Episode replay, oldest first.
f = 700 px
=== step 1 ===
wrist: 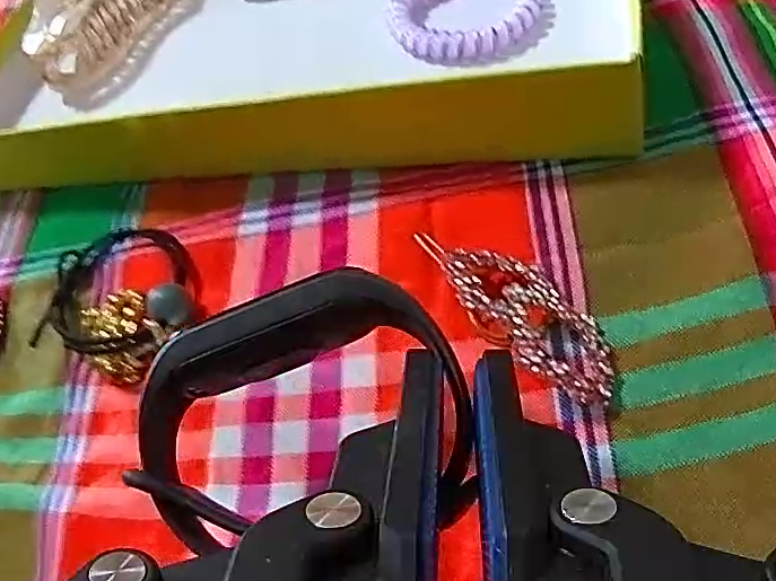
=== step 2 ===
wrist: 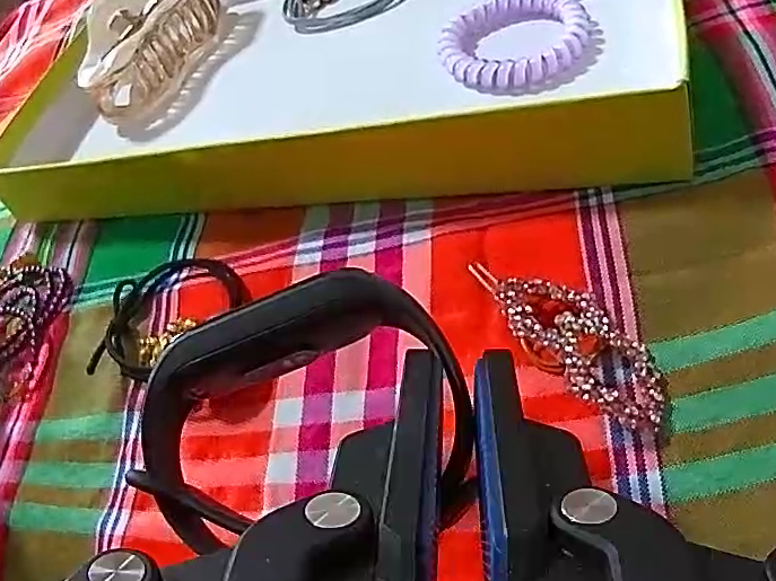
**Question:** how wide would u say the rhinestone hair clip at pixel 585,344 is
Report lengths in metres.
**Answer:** It measures about 0.021 meters.

